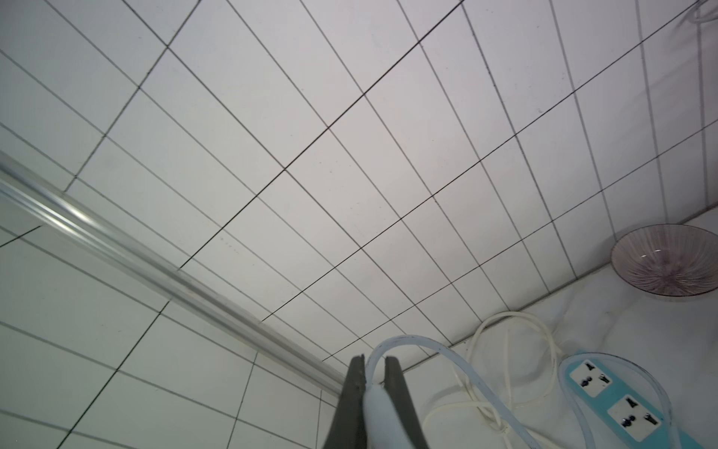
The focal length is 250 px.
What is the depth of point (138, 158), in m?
0.31
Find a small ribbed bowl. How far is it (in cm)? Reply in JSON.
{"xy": [664, 257], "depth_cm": 36.6}
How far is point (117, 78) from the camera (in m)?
0.26
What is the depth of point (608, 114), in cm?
31.9
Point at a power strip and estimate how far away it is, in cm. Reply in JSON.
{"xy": [629, 415], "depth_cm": 28.6}
